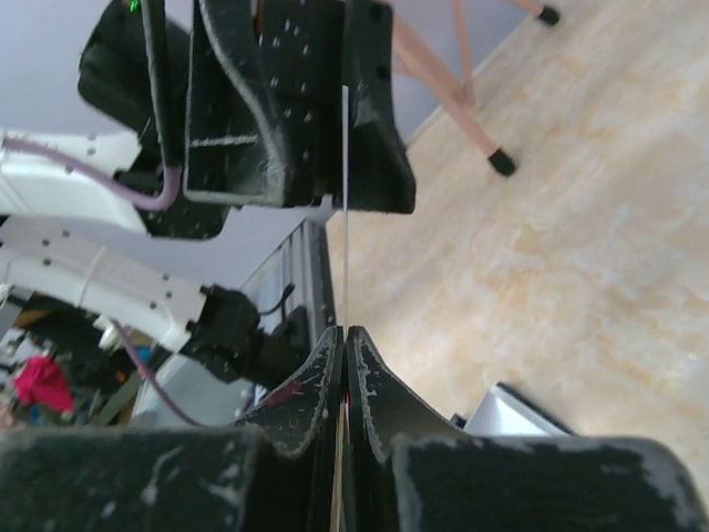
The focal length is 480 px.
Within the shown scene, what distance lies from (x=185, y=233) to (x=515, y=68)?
437mm

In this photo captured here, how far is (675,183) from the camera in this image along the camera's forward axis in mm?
333

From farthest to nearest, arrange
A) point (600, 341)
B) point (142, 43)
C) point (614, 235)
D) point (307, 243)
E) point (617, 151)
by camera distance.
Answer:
point (307, 243) → point (617, 151) → point (614, 235) → point (600, 341) → point (142, 43)

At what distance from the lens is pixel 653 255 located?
0.32 m

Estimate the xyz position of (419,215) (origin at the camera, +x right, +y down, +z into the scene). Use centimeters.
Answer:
(7.7, -5.9, 56.7)

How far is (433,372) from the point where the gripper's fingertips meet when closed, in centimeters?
29.1

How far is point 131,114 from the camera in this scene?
0.963 ft

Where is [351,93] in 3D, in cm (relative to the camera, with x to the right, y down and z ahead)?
(-0.1, -7.3, 20.3)

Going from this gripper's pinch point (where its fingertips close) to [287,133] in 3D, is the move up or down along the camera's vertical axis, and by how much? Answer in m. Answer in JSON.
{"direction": "up", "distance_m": 0.066}

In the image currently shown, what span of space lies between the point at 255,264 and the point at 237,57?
714 millimetres

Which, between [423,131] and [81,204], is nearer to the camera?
[81,204]

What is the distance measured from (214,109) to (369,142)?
0.228 ft

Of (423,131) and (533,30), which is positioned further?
(423,131)

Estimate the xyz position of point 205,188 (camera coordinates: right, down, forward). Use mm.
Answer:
(-62, -32, 201)

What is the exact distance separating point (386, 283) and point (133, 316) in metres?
0.27

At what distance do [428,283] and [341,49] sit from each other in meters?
0.31

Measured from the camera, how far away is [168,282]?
504 mm

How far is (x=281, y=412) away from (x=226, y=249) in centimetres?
79.7

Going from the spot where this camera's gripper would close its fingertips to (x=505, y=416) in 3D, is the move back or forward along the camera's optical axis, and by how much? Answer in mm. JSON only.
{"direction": "forward", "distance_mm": 168}

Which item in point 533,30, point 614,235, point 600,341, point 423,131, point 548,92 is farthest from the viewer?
point 423,131

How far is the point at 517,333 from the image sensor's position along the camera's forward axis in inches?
14.70

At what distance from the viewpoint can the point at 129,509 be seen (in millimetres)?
30

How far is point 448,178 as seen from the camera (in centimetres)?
55.9

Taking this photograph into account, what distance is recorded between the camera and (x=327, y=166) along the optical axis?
0.22m

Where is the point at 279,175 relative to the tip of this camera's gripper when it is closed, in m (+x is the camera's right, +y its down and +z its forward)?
(-0.022, -0.051, 0.009)

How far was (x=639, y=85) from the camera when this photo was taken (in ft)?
1.32

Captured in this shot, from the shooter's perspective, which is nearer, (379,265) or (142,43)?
(142,43)
